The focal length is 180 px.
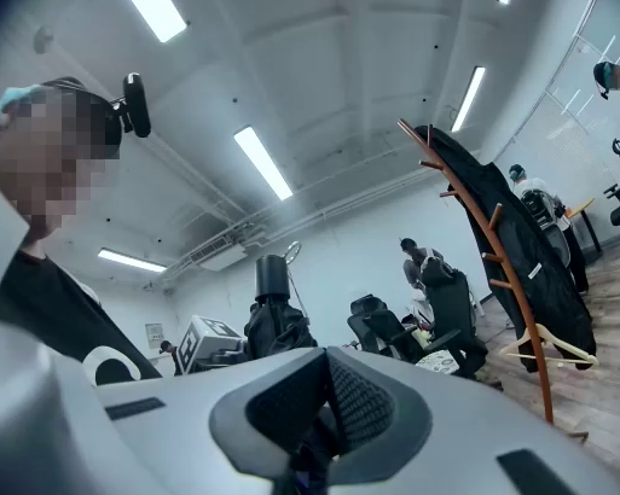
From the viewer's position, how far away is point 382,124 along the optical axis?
10.180ft

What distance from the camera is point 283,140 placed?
9.281 feet

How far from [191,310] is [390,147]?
616.2cm

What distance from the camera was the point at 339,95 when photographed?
2.389m

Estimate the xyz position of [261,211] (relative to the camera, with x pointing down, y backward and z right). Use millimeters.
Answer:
(-612, -3105, -828)

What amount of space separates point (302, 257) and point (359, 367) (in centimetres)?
358.0

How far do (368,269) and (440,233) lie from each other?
5.609 feet

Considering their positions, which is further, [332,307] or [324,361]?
[332,307]

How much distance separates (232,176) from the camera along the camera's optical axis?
296.3 cm

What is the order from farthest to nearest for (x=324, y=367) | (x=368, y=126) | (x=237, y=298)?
1. (x=237, y=298)
2. (x=368, y=126)
3. (x=324, y=367)

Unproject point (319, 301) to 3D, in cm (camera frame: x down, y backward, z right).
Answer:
(101.5, -334.9, 17.2)

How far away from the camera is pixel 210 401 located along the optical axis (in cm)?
4.8

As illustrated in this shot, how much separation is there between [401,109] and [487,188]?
361.7 cm

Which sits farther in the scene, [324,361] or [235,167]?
[235,167]

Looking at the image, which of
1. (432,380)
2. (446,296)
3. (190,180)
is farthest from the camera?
(190,180)

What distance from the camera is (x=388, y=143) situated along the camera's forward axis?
3559mm

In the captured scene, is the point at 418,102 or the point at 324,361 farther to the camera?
the point at 418,102

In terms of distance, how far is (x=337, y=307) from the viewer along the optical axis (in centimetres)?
324.6

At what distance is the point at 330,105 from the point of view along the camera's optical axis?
2.515m

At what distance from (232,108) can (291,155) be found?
132.8cm

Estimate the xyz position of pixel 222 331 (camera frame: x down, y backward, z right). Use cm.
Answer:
(11.6, -23.4, -12.5)

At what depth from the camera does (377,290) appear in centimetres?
316.7

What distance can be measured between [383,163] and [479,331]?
357.4cm
